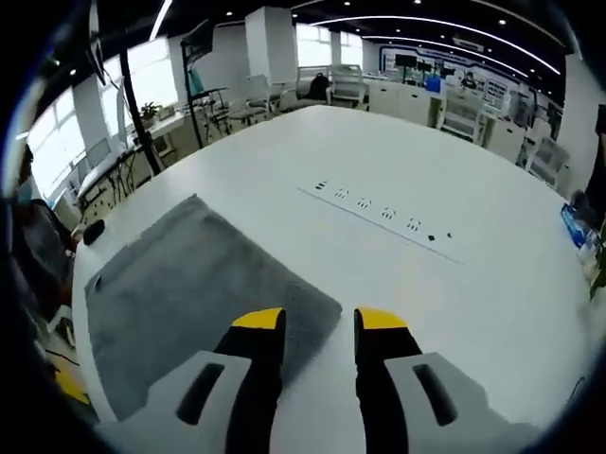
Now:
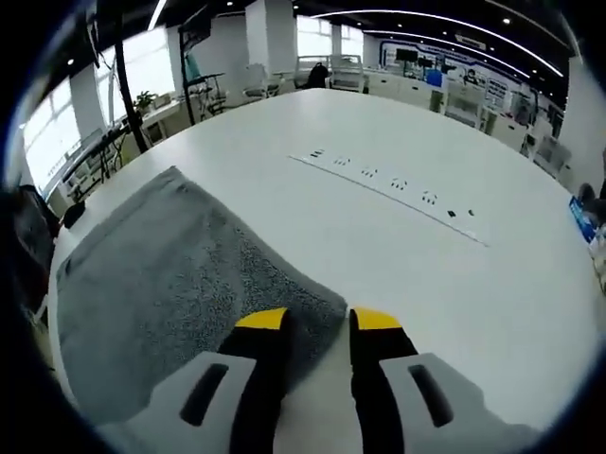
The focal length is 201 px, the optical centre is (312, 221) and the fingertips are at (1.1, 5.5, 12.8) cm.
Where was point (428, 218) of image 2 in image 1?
[412, 244]
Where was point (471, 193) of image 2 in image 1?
[456, 218]
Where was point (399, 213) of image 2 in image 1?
[387, 240]
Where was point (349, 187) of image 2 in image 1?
[347, 218]
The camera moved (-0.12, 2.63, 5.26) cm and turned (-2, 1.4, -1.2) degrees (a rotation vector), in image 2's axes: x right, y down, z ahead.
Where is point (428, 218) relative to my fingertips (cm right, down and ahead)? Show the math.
Match in image 1: (412, 244)
Lens distortion: too large to triangulate
Depth ≈ 18.6 cm
Right of the camera ≈ 12.1 cm
Down from the camera ≈ -0.2 cm
Offset = (right, down, depth) − fingertips = (12.1, -0.2, 18.6) − (1.1, 5.5, 12.8) = (11.0, -5.7, 5.8) cm
Is that point where the fingertips would close? no
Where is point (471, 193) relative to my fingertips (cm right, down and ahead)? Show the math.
Match in image 1: (456, 218)
Lens distortion: too large to triangulate
Depth ≈ 21.7 cm
Right of the camera ≈ 22.4 cm
Down from the camera ≈ -3.9 cm
Offset = (right, down, depth) − fingertips = (22.4, -3.9, 21.7) − (1.1, 5.5, 12.8) = (21.3, -9.4, 8.9) cm
Is that point where the fingertips would close? no
